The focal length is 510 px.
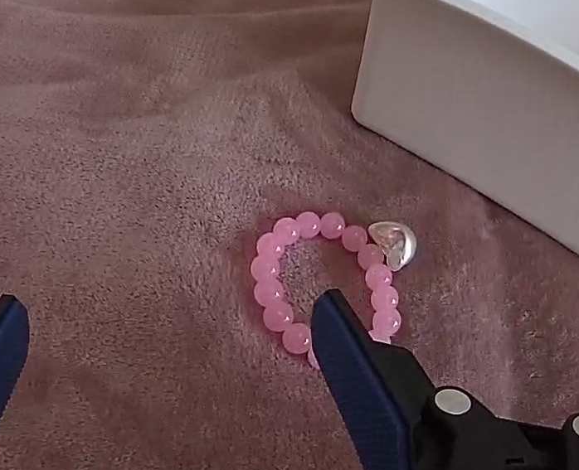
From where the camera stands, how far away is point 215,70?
0.299 meters

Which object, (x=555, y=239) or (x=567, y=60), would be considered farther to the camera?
(x=555, y=239)

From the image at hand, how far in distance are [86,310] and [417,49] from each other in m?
0.194

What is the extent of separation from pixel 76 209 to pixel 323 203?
0.382 feet

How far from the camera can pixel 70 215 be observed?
20.7 centimetres

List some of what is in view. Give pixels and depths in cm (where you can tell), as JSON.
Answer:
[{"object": "silver charm", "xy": [396, 240], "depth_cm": 23.7}, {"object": "pink bead bracelet", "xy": [284, 276]}]

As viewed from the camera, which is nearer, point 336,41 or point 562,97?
point 562,97

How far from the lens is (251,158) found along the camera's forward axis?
255mm

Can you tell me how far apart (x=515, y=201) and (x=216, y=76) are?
0.190 m

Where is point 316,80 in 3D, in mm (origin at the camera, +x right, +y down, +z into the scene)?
(19, -94, 307)

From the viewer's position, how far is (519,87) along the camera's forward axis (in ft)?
0.715

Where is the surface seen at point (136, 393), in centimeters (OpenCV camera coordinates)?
(-5.2, 5.8, 17.1)

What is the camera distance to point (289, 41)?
33.3 cm

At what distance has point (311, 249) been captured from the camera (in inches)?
9.08

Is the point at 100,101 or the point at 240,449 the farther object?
the point at 100,101

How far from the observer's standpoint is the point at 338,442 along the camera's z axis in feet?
0.584

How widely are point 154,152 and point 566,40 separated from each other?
0.309 meters

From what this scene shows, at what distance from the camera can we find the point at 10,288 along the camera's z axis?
0.177 metres
